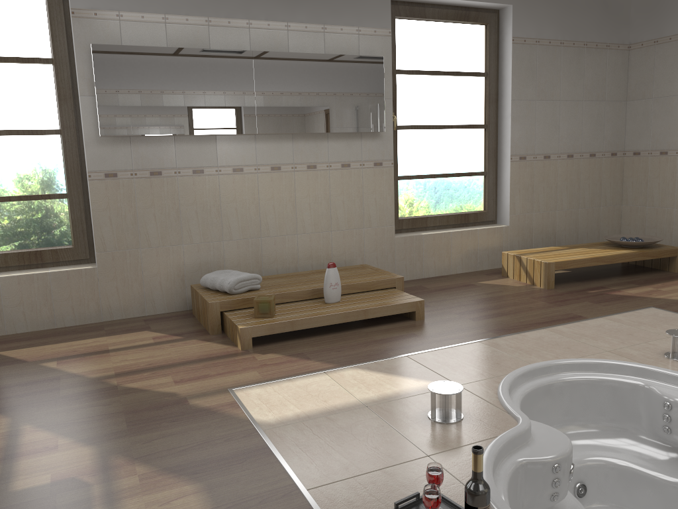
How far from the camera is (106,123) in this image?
3.97 metres

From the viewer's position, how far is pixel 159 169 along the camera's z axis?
4.24m

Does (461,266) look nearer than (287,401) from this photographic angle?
No

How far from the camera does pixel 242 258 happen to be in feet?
15.0

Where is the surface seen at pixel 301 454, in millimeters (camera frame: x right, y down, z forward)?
(-142, 763, 2236)

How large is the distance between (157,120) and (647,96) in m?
4.72

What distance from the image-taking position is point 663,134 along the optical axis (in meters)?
5.73

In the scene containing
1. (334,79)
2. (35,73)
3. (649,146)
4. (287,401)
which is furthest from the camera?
(649,146)

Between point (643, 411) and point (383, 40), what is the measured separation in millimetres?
3374

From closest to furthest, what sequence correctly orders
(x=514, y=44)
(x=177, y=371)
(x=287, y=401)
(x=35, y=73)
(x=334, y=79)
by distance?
(x=287, y=401) → (x=177, y=371) → (x=35, y=73) → (x=334, y=79) → (x=514, y=44)

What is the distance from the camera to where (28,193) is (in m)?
4.08

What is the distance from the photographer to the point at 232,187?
448cm

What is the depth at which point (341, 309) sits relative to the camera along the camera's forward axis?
3.80 m

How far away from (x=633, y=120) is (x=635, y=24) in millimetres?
945

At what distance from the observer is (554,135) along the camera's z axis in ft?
18.8

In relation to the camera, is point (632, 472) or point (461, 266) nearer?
point (632, 472)

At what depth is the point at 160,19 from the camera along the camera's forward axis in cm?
410

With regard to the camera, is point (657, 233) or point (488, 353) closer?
point (488, 353)

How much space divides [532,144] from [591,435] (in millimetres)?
3306

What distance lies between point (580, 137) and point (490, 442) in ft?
14.7

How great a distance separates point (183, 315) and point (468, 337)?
2067 mm

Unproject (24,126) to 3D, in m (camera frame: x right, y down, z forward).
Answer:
(-2.15, -0.88, 4.01)

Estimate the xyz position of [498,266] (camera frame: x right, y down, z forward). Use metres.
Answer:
(1.53, 0.11, 5.66)
